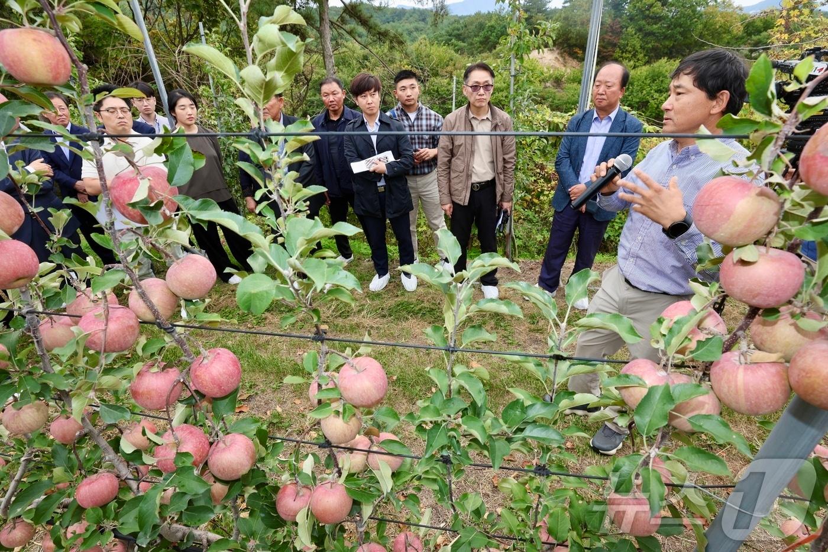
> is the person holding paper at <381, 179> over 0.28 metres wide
yes
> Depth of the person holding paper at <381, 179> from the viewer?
3.9 metres
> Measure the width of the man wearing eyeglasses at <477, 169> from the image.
0.5 metres
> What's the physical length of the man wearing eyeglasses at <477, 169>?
1.7 metres
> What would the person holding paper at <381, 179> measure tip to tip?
1.6 metres
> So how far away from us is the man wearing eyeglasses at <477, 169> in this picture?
3.8 metres
